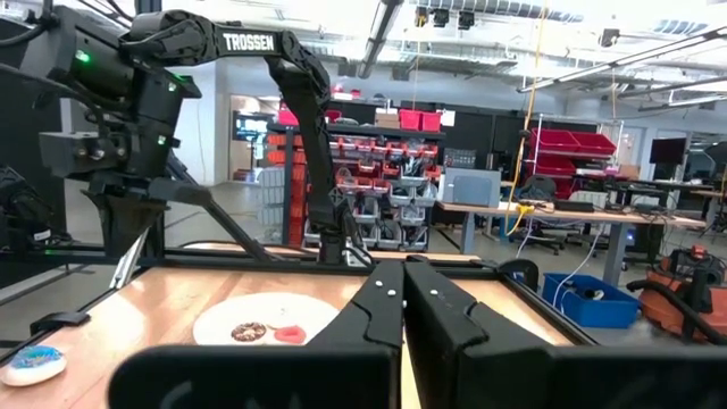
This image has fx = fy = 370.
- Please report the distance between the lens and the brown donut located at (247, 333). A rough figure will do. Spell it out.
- Forty-nine centimetres
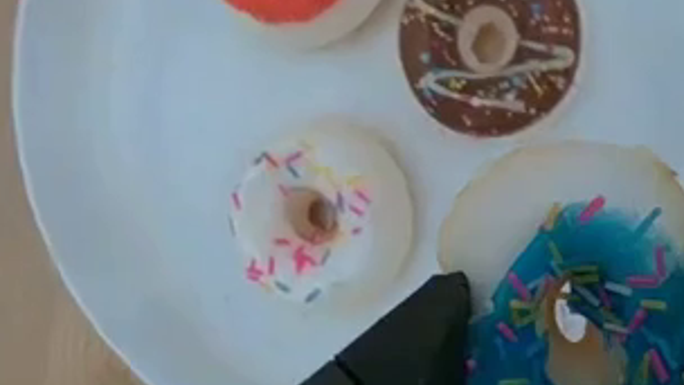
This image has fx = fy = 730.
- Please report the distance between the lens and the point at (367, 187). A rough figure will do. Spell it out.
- Twenty centimetres
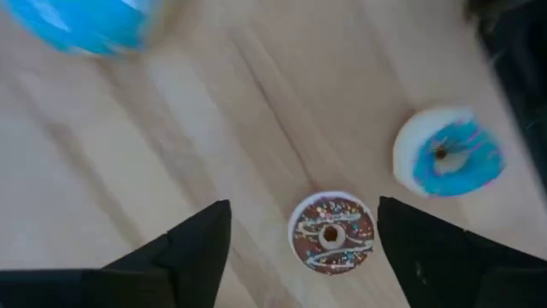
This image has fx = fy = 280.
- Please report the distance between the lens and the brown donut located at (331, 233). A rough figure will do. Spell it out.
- Sixteen centimetres
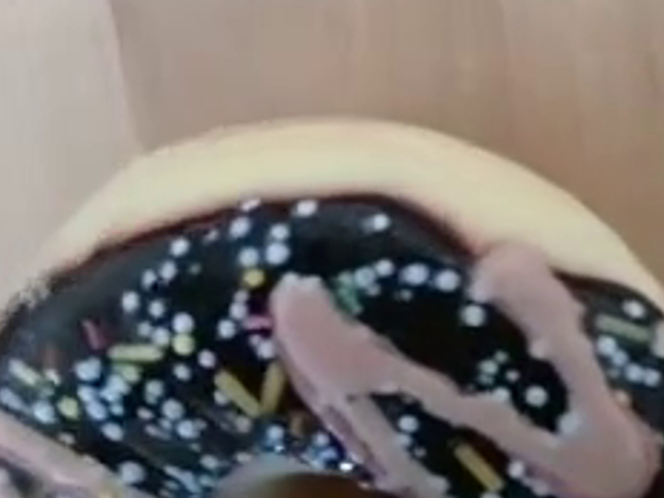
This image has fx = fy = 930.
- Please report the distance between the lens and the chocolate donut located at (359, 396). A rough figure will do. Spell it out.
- Eight centimetres
